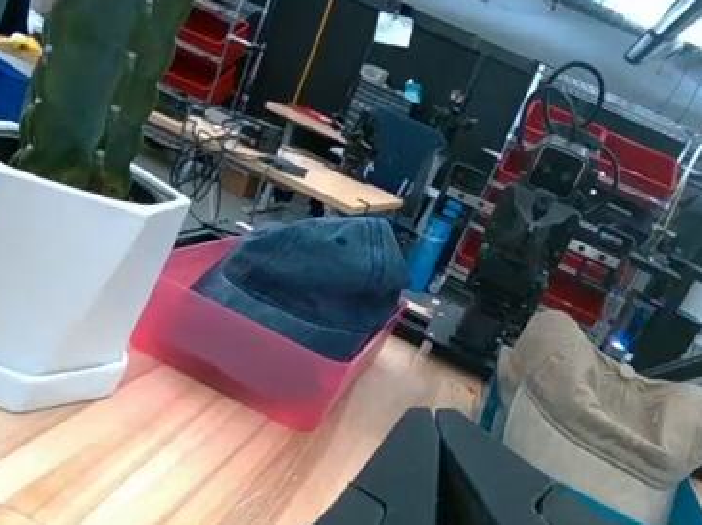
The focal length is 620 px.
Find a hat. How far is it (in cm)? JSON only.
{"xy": [311, 276], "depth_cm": 52.4}
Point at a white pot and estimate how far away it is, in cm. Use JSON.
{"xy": [48, 251], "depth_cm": 34.2}
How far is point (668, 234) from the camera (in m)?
4.391
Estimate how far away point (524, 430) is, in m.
0.488
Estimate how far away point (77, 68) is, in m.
0.332
